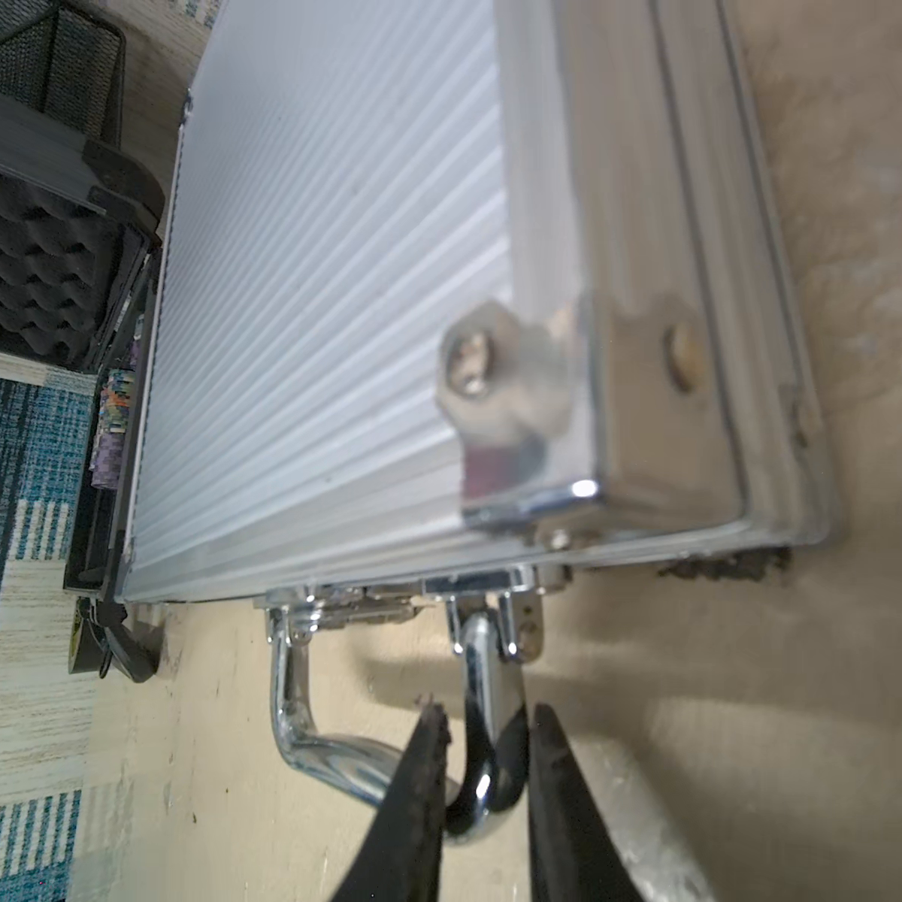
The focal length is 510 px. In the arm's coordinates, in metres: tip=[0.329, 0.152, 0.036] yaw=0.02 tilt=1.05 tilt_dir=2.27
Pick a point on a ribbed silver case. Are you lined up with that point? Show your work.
Ribbed silver case: pixel (432, 158)
Spot straight below the gripper: (489, 736)
Offset right in the picture ~ 0.031 m, after correcting for the viewing angle (in raw pixels, the point is left of the landing spot)
Offset up in the picture ~ 0.076 m
Picture right, in the arm's axes = (cos(yaw), sin(yaw)) = (cos(0.02), sin(0.02)) = (1.000, 0.020)
Picture up, in the arm's axes = (-sin(yaw), cos(yaw)) = (-0.020, 1.000)
Move = offset right * picture right + offset up * picture up = 0.031 * (1.000, 0.020) + 0.076 * (-0.020, 1.000) = (0.029, 0.077) m
Target = tip + move = (0.329, 0.152) + (0.029, 0.077) = (0.358, 0.229) m
Distance to move = sqrt(0.029**2 + 0.077**2) = 0.082 m
Lined up (within 0.02 m)? 0.082 >= 0.02, so no
